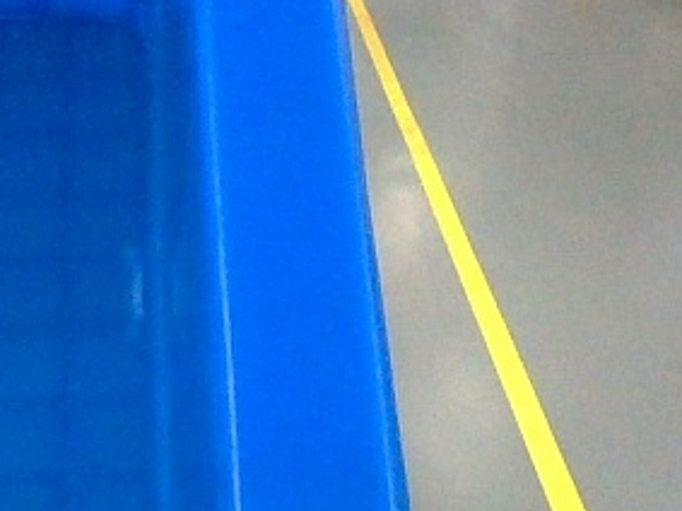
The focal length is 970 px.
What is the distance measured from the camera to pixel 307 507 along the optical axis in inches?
3.15

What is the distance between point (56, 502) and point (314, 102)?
0.536ft

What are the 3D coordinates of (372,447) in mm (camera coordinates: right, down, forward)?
(3, 17, 83)

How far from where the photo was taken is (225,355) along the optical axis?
87 mm

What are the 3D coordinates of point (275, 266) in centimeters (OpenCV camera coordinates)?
(-0.6, 0.1, 9.2)

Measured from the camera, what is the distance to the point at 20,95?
284 millimetres

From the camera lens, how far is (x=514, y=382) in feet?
6.196

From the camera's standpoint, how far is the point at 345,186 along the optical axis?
0.098 meters

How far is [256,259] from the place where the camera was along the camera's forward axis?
0.301 ft

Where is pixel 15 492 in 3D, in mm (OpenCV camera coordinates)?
(-81, 59, 229)

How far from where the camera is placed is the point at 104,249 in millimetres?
266

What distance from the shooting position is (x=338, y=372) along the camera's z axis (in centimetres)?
8.7

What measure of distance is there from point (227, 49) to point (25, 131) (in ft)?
0.634

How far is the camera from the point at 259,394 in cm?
8.5
